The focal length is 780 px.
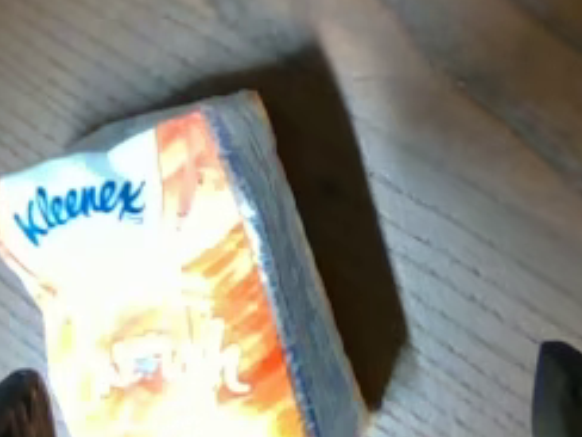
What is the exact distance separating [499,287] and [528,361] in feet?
0.050

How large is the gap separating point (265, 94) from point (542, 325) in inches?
2.66

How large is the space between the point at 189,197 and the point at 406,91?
4.5 centimetres

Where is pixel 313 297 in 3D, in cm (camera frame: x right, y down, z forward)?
(0.4, 1.4, 14.3)

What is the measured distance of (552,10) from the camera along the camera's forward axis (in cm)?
13.0

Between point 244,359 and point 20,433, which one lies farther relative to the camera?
point 244,359

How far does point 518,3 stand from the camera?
132 millimetres

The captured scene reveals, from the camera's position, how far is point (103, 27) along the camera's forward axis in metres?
0.157

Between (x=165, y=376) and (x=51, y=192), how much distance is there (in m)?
0.037

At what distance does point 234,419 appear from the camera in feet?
0.438

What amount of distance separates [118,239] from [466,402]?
0.075m

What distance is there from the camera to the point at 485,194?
14.3 cm

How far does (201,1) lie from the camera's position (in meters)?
0.148

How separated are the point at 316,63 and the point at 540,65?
40mm

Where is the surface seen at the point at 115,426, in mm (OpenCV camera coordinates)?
(-31, 36, 141)

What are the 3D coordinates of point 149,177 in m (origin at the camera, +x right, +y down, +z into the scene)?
(-0.024, -0.007, 0.127)

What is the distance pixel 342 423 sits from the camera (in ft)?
0.478

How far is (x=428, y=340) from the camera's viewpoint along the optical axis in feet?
0.508

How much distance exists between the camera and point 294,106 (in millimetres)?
149
